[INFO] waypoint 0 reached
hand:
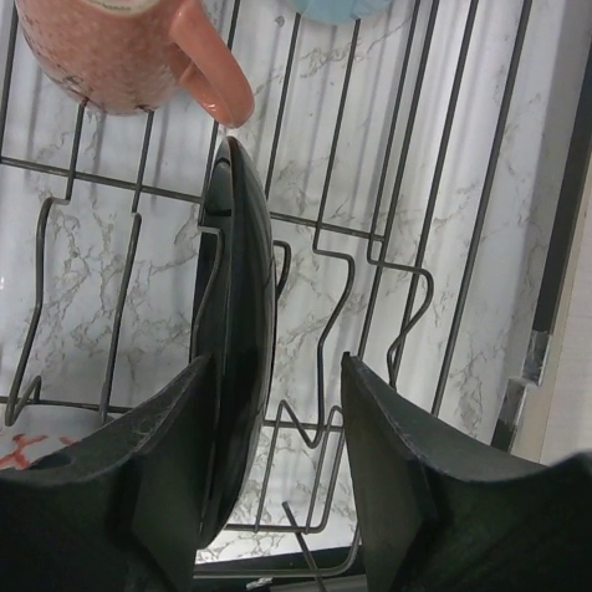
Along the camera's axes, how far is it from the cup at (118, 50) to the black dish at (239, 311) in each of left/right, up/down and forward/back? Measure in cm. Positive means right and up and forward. 4.1, -8.2, -2.4
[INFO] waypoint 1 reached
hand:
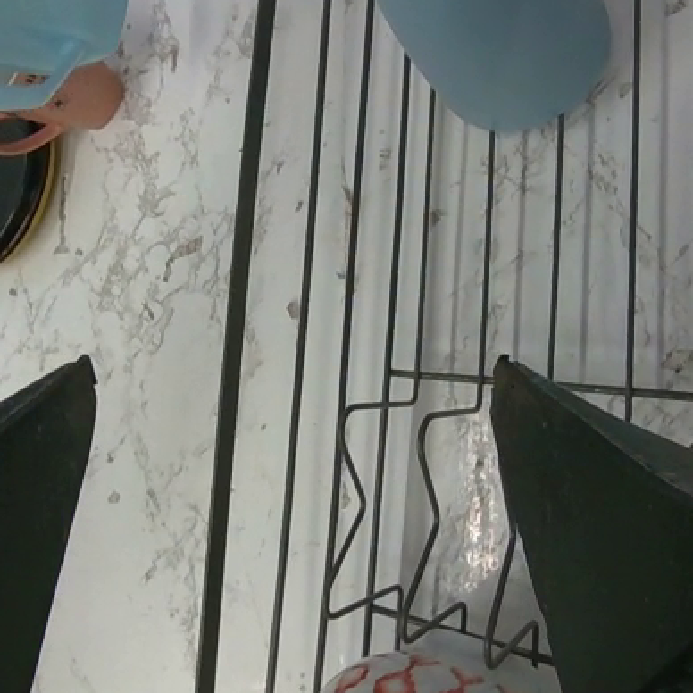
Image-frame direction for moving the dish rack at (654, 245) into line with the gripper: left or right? left
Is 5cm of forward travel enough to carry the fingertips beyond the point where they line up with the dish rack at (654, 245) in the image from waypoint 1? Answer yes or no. no
